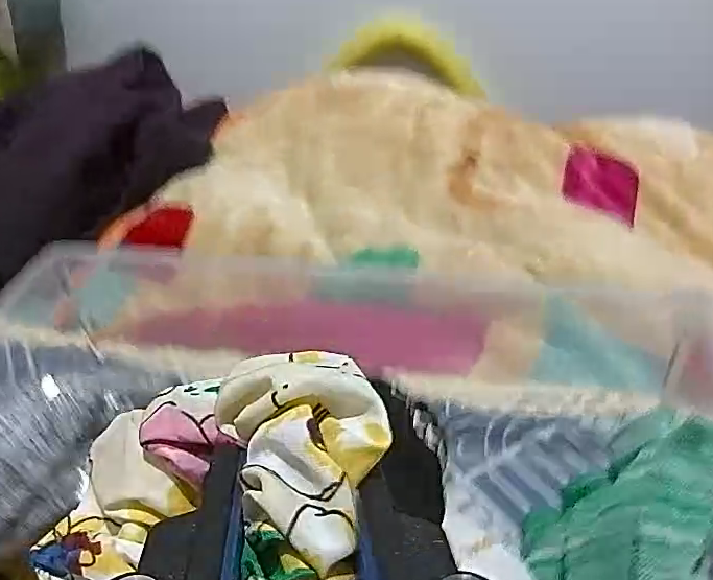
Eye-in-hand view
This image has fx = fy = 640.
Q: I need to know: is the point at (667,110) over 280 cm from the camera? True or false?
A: false
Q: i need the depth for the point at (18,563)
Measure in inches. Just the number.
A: 5.5
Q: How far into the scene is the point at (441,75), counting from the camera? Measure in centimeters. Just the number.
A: 141.8
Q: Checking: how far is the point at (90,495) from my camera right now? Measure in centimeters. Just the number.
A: 12.0
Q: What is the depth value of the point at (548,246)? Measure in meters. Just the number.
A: 0.555
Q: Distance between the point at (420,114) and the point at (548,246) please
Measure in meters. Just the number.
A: 0.243
